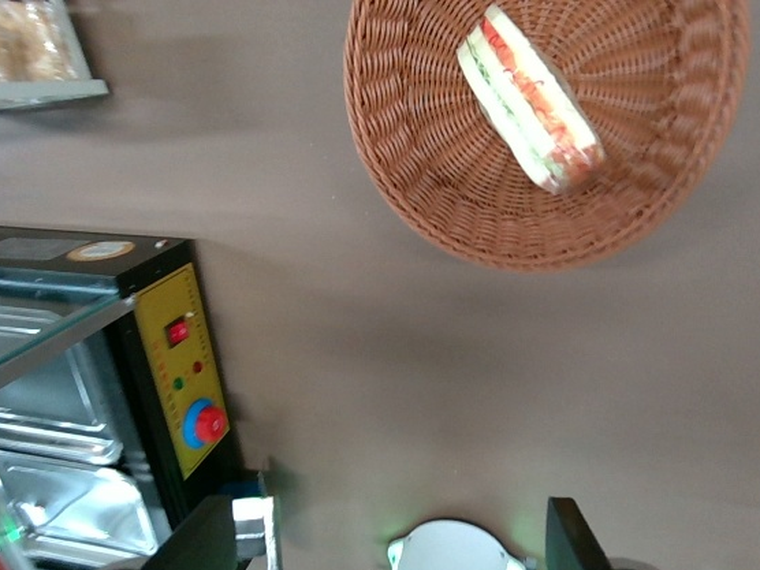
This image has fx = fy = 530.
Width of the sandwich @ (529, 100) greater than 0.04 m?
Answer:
Yes.
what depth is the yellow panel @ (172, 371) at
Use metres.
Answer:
0.558 m.
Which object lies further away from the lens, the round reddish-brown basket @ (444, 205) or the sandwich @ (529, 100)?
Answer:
The round reddish-brown basket.
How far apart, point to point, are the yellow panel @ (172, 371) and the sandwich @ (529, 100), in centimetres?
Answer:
44.1 cm.
